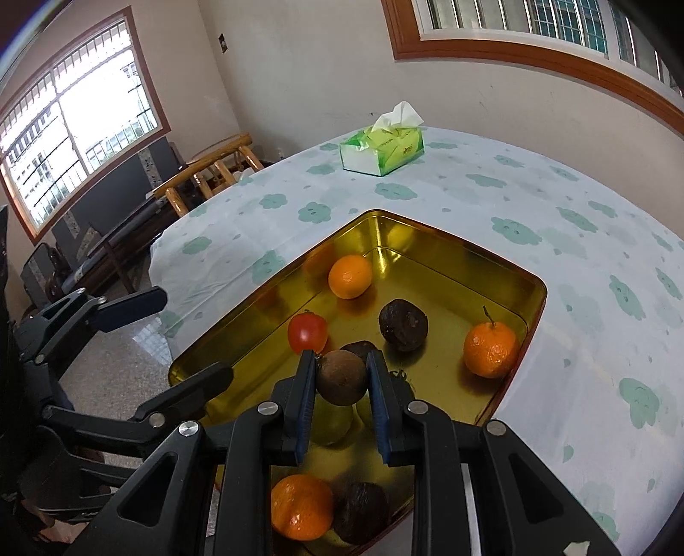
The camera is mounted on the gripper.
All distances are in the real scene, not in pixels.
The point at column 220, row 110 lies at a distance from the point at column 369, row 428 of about 116 in.
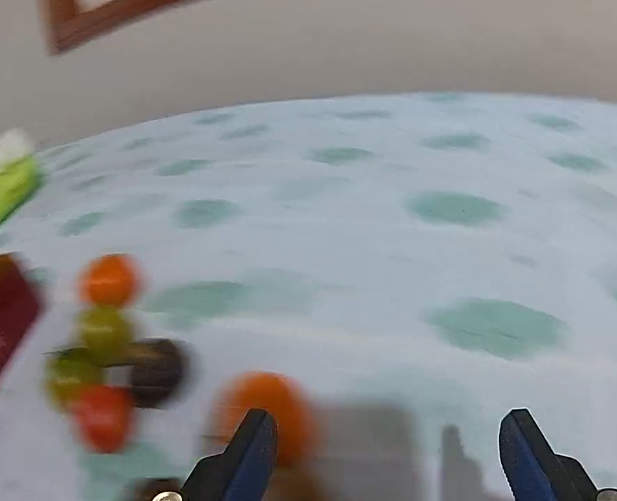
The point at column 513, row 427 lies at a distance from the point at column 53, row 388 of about 8 in.
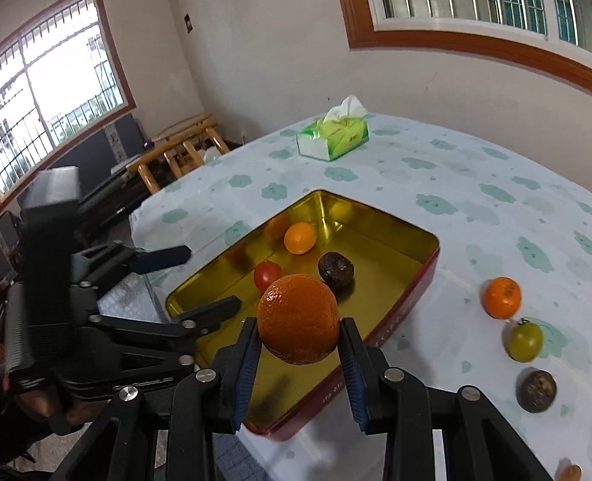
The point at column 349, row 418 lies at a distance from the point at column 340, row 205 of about 9 in.
